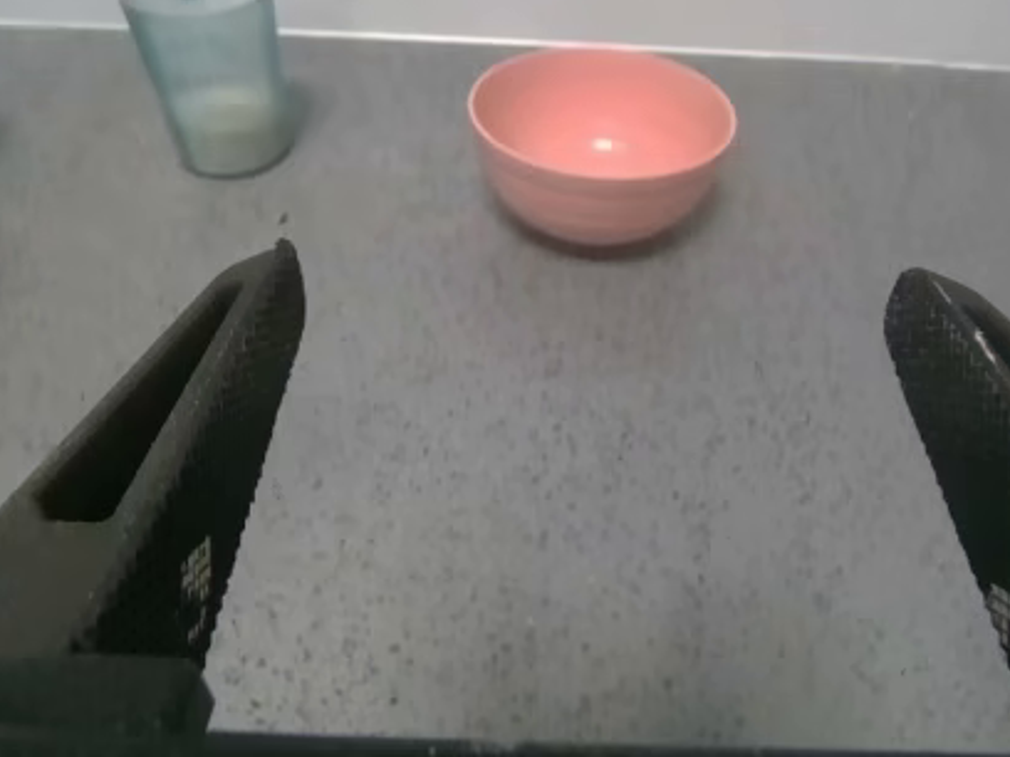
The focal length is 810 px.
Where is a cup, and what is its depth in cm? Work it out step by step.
Location: (206, 68)
Edges: (152, 79), (279, 59)
Size in the image = sqrt((279 - 152)**2 + (79 - 59)**2) = 129 px
Real size ~ 7.3 cm
Distance = focal length * real size / size in the image = 810 * 7.3 / 129 = 45.8 cm
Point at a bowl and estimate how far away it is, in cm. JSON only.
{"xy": [602, 142], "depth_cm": 51.4}
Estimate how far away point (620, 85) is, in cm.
50.4
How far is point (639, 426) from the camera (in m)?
0.373
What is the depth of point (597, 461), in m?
0.358
